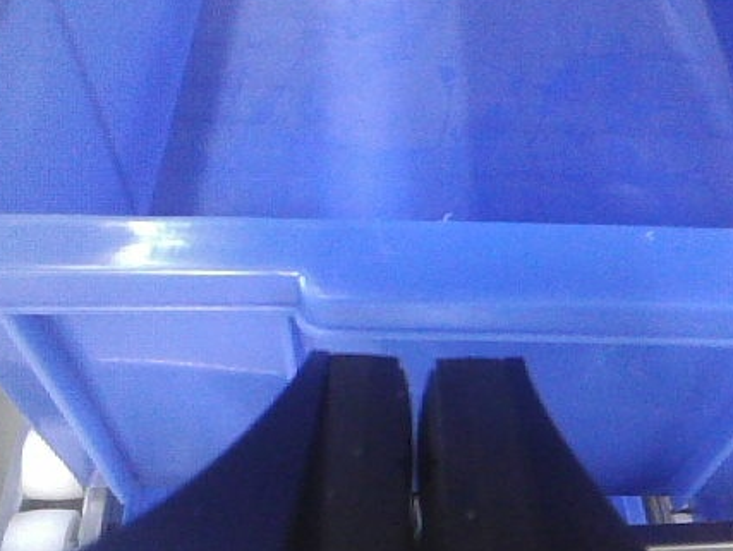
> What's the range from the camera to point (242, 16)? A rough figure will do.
49 centimeters
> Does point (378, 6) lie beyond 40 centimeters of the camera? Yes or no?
Yes
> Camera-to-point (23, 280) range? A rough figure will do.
19 centimeters
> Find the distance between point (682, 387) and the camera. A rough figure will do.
24 centimeters
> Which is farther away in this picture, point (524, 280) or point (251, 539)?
Point (524, 280)
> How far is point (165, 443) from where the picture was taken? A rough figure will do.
28 centimeters
